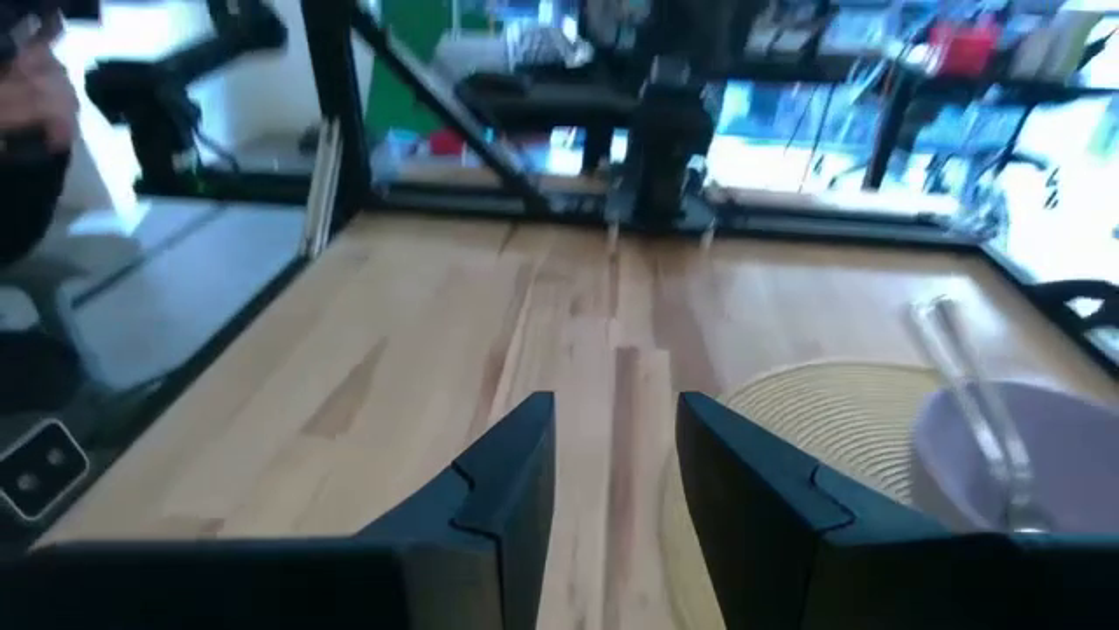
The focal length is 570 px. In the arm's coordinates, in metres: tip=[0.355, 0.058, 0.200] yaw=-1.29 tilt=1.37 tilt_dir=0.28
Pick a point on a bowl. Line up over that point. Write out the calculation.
Bowl: pixel (1037, 454)
Spot straight below the gripper: below the picture
Offset right in the picture ≈ 0.264 m
Offset up in the picture ≈ 0.155 m
Picture right, in the arm's axes = (cos(yaw), sin(yaw)) = (cos(-1.29), sin(-1.29)) = (0.277, -0.961)
Picture up, in the arm's axes = (-sin(yaw), cos(yaw)) = (0.961, 0.277)
Move = offset right * picture right + offset up * picture up = 0.264 * (0.277, -0.961) + 0.155 * (0.961, 0.277) = (0.222, -0.211) m
Goal = tip + move = (0.355, 0.058) + (0.222, -0.211) = (0.577, -0.153) m
Distance to move = sqrt(0.222^2 + (-0.211)^2) = 0.306 m
Already lined up (within 0.02 m)? 0.306 >= 0.02, so no
